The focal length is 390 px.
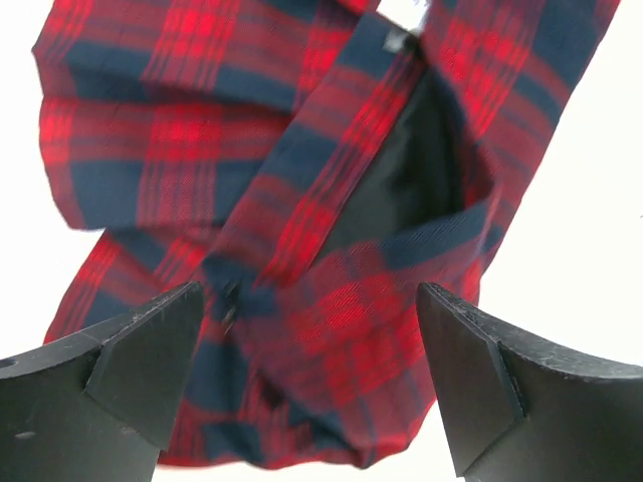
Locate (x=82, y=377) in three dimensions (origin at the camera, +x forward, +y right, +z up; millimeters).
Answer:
(78, -48, -26)

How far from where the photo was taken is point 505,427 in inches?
3.13

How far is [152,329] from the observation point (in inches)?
4.27

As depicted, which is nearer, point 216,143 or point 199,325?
point 199,325

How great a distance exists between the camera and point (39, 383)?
0.066 meters

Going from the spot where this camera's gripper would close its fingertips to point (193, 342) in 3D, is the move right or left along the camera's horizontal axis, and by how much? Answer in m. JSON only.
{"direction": "left", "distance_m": 0.041}

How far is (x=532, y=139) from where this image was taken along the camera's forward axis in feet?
0.777

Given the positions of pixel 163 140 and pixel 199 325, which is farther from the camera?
pixel 163 140

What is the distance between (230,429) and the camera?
0.232 m

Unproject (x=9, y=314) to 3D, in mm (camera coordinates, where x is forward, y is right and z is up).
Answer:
(257, -208, -45)

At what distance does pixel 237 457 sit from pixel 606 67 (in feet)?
1.147

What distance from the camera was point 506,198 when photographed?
238 mm

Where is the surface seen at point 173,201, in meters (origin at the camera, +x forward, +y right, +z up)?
(0.225, -0.087, 0.026)

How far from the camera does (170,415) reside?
121 mm

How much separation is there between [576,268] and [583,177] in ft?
0.205

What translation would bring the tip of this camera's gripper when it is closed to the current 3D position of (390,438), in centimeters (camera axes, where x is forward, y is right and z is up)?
(6.5, 4.2, -8.9)

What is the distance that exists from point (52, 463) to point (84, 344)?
24 millimetres

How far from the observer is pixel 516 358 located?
0.250ft

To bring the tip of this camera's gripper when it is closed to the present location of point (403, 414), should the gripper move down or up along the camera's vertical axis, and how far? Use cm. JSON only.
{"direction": "down", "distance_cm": 7.3}

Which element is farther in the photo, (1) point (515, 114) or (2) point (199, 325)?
(1) point (515, 114)

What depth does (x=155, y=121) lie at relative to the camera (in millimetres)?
229

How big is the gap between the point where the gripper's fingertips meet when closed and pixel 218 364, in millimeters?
107

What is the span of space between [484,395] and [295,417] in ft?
0.538

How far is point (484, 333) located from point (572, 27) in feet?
0.763

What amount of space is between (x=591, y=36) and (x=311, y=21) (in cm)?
16.9
